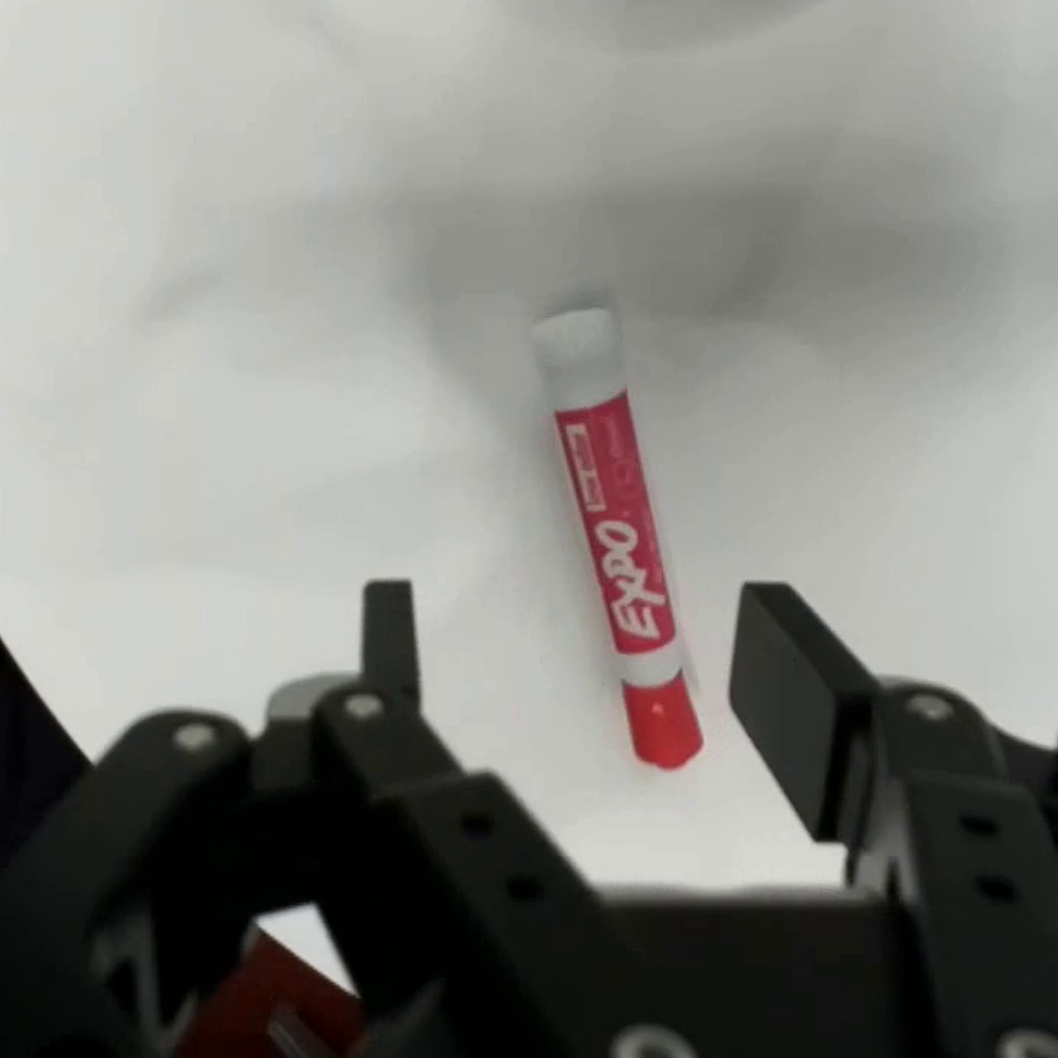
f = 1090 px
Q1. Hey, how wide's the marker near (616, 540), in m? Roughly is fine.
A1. The physical width of the marker near (616, 540) comes out to 0.02 meters.

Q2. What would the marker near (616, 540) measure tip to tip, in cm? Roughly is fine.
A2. The longest side of the marker near (616, 540) is approximately 13 centimeters.

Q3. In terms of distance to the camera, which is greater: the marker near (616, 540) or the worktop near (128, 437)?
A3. Between the worktop near (128, 437) and the marker near (616, 540), the one that lies farther from the camera is the worktop.

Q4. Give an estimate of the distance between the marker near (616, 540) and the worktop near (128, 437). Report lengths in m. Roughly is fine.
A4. The distance of the marker near (616, 540) from the worktop near (128, 437) is about 0.15 meters.

